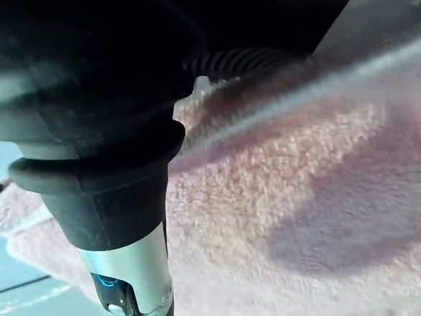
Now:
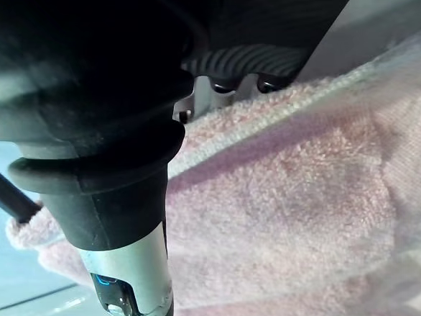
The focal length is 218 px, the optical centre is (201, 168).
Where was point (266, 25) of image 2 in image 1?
on the gripper
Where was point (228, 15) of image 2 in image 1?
on the gripper
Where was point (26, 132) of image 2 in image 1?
on the gripper
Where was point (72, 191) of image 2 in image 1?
on the gripper
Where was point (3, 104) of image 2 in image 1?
on the gripper
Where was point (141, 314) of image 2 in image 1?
on the gripper
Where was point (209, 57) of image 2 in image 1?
on the gripper
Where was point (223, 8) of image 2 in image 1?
on the gripper
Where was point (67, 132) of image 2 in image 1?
on the gripper
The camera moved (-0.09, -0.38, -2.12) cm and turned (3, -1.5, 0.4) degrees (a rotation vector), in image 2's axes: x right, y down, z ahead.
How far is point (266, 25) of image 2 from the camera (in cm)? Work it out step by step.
Match in image 1: it moves with the camera, so can't triangulate
Depth by eye ≈ 5.5 cm
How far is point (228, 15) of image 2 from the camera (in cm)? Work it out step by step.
Match in image 1: it moves with the camera, so can't triangulate
Depth by eye ≈ 5.0 cm
